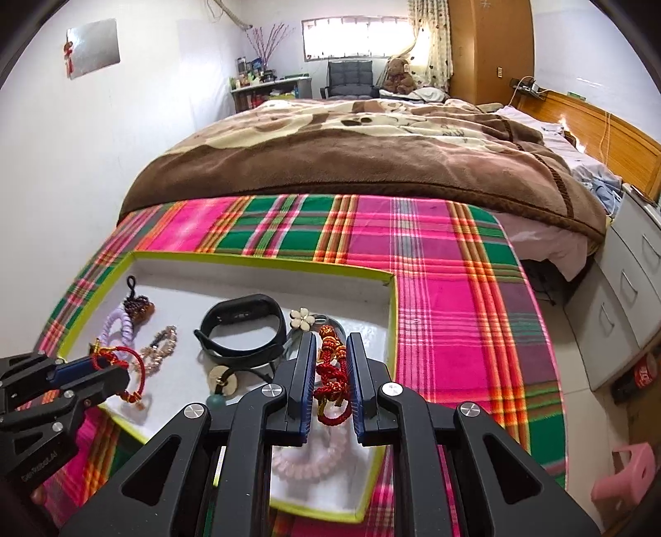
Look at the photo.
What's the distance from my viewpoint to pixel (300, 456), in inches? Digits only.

4.6

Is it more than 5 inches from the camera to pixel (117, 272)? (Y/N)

Y

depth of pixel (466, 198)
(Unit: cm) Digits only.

52.7

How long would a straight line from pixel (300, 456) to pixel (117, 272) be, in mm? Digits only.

256

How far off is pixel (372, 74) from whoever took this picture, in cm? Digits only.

192.5

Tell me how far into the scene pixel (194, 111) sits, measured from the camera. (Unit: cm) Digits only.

156.5

